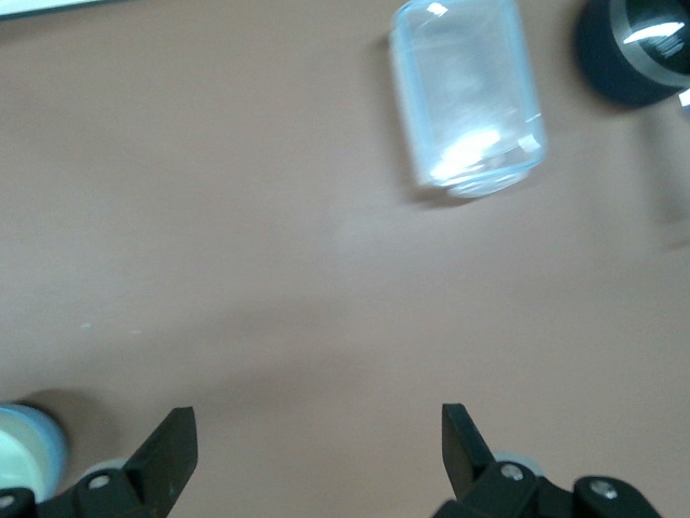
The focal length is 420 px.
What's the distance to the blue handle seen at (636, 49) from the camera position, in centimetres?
Maybe 45.0 centimetres.
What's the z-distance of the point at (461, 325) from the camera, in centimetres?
51.9 centimetres, roughly.
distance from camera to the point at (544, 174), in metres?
The camera is 0.521 metres from the point at (544, 174).
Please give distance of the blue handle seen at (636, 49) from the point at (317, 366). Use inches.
It's about 20.0 inches.
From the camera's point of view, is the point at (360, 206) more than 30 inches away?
no
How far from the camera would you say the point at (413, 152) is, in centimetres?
Roughly 51.0 centimetres.
